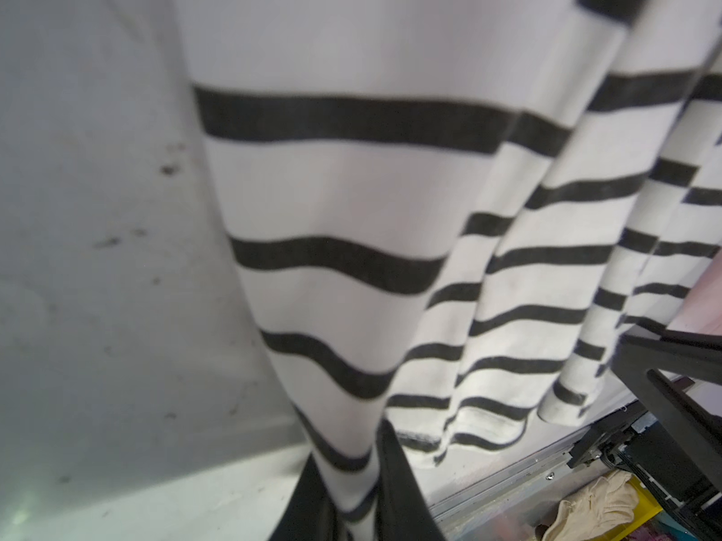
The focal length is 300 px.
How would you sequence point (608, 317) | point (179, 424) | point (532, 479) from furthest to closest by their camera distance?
point (532, 479)
point (608, 317)
point (179, 424)

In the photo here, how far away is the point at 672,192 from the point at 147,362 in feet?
0.434

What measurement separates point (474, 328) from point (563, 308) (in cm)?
3.0

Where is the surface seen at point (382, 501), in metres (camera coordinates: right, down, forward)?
(0.005, 0.047, 0.067)

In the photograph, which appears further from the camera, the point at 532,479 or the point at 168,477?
the point at 532,479

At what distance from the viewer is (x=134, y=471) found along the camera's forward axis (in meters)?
0.071

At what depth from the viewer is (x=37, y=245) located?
0.040 m

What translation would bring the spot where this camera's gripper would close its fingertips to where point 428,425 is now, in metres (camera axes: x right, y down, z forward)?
(0.023, -0.004, 0.002)

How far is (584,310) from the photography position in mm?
92

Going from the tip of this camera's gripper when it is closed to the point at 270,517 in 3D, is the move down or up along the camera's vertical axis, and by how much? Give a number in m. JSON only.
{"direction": "down", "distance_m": 0.036}

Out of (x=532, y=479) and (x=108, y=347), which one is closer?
(x=108, y=347)

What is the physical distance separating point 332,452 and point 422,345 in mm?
32

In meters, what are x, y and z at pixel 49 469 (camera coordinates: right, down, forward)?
(-0.062, 0.037, 0.061)

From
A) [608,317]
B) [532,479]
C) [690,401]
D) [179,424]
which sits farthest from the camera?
[532,479]

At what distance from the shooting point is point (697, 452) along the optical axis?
0.432 ft

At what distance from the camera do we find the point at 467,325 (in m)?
0.080

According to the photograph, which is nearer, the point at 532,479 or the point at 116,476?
the point at 116,476

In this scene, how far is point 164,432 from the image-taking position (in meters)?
0.068

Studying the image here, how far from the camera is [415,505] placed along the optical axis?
2.51 inches

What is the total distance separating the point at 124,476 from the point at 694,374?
20.3 centimetres

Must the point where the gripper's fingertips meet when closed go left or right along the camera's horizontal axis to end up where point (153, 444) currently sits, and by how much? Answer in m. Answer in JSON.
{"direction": "left", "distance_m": 0.046}

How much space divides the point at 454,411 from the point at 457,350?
0.031 meters

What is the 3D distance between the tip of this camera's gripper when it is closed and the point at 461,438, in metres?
0.047

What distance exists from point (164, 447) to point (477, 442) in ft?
0.346

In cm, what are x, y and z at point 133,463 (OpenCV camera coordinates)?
(-5.2, 4.1, 7.0)

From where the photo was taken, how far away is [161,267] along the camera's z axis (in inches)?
1.91

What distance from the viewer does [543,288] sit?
3.28 inches
